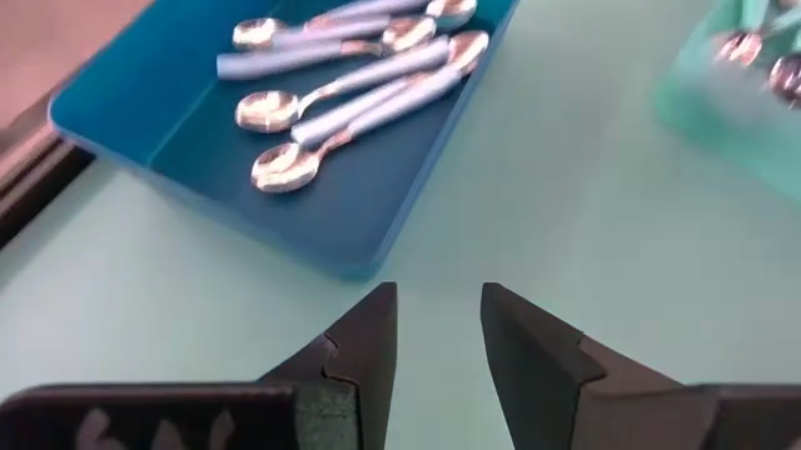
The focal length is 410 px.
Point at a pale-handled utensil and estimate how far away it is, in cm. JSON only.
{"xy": [270, 110], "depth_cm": 26.7}
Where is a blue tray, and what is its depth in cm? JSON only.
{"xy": [143, 108], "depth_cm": 24.9}
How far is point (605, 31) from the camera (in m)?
0.319
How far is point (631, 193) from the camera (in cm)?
26.9
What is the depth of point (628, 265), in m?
0.251
